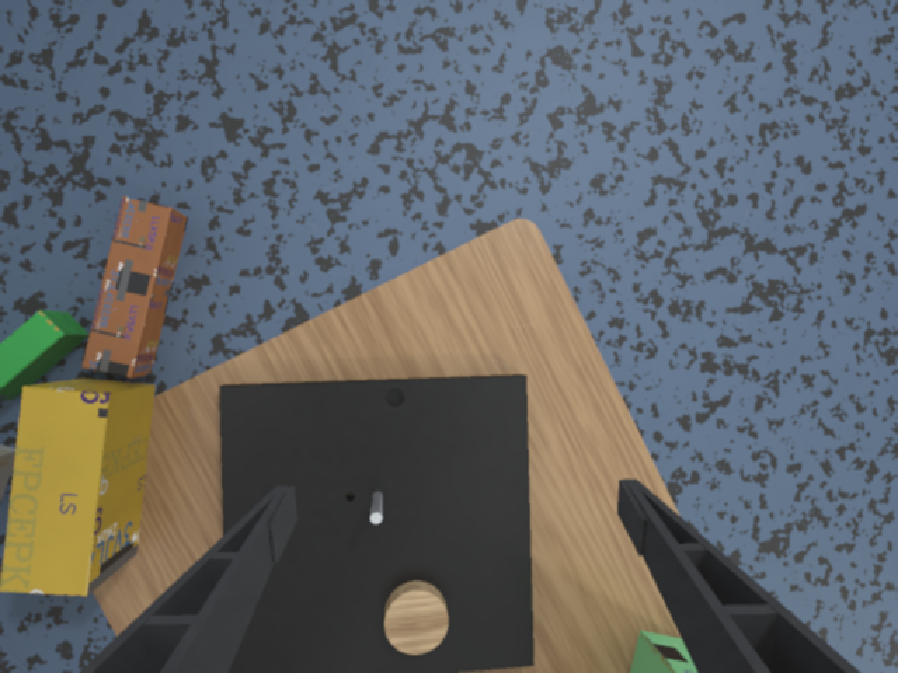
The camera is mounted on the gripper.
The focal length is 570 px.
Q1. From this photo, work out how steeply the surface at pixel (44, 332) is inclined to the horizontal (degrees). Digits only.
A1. 0

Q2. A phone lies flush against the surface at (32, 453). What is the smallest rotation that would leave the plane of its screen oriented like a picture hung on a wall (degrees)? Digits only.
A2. 90

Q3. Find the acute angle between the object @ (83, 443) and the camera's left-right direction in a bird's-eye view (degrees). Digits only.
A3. 84

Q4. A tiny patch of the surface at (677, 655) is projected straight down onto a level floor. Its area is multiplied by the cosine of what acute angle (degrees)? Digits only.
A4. 90

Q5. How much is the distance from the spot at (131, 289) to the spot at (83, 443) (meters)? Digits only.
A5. 0.10

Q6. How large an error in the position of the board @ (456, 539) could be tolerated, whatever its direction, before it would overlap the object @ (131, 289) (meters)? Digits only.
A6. 0.05

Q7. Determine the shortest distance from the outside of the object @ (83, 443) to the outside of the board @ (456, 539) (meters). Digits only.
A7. 0.04

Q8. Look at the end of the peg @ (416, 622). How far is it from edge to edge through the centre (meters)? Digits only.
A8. 0.04

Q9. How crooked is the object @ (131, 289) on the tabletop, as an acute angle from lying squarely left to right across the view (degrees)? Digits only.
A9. 77

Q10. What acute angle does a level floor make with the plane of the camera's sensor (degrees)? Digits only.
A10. 6

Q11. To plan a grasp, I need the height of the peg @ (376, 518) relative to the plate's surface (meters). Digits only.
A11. 0.05

